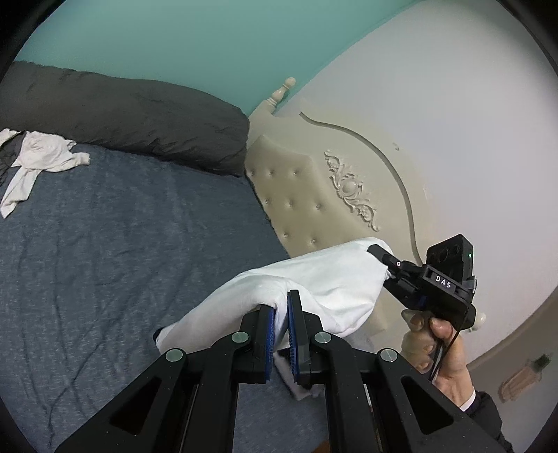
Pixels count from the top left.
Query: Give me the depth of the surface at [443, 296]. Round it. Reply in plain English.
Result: The surface at [443, 296] is at a depth of 17 centimetres.
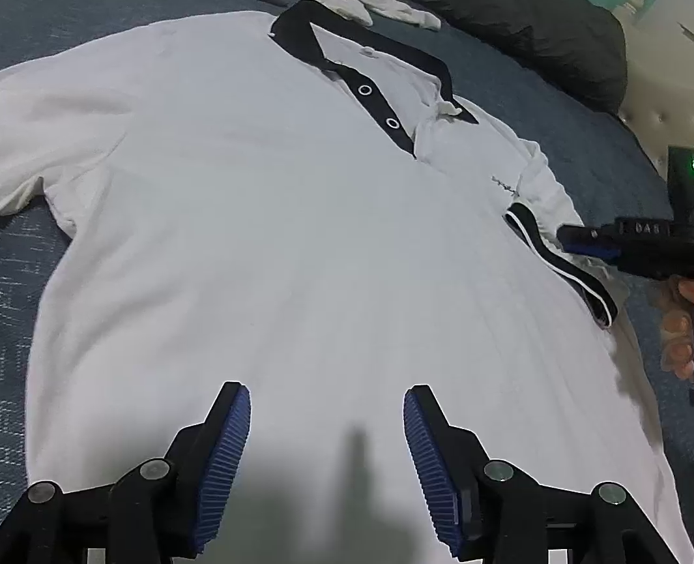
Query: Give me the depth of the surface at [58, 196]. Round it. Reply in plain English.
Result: The surface at [58, 196] is at a depth of 14 centimetres.
